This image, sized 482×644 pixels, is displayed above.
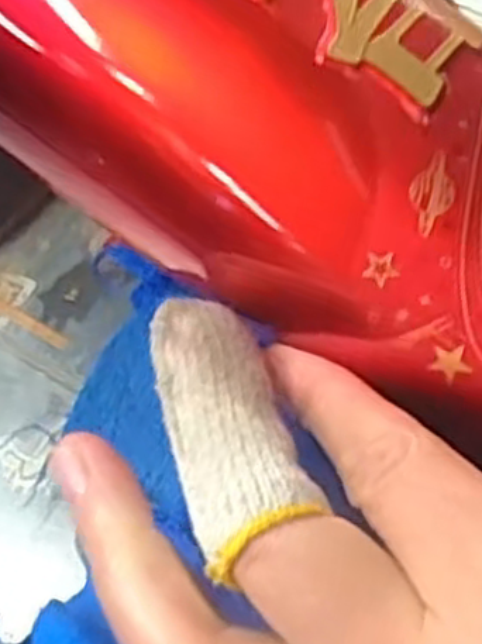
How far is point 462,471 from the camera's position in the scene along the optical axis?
0.579 ft

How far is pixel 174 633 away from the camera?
0.551 feet

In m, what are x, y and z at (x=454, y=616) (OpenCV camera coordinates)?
(0.035, 0.048, 0.159)

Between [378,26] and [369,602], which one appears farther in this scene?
[378,26]

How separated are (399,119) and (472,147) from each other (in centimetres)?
1.5

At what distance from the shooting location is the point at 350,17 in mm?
192

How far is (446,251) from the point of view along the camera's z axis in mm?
187

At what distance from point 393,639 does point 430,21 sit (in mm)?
115

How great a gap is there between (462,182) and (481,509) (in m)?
0.060

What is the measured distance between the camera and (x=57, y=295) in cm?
30.0

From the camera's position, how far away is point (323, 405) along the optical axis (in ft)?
0.646

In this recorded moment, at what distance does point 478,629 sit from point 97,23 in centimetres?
14.0

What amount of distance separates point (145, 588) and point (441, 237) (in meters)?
0.083

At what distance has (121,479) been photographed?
18.2 cm

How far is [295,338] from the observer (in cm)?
21.2

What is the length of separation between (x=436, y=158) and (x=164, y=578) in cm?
9.0

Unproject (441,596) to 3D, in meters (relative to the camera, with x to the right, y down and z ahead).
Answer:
(0.033, 0.045, 0.162)

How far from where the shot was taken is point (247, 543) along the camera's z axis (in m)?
0.169

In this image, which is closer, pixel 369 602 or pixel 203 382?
pixel 369 602

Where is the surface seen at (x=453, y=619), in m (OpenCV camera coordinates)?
(0.034, 0.048, 0.159)
